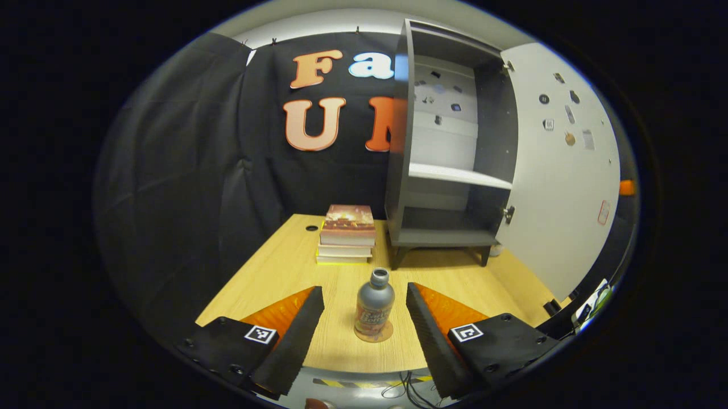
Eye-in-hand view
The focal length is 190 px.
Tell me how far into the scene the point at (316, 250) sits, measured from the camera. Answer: Roughly 64.1 centimetres from the viewpoint.
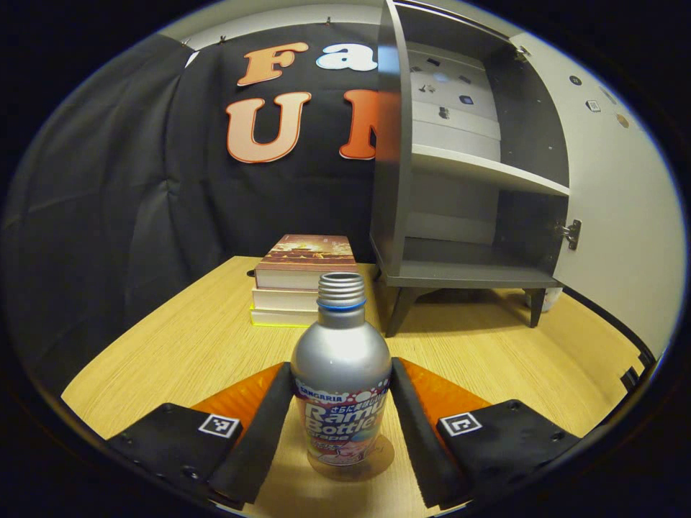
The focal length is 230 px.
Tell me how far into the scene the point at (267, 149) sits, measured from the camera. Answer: Roughly 67.3 centimetres from the viewpoint.
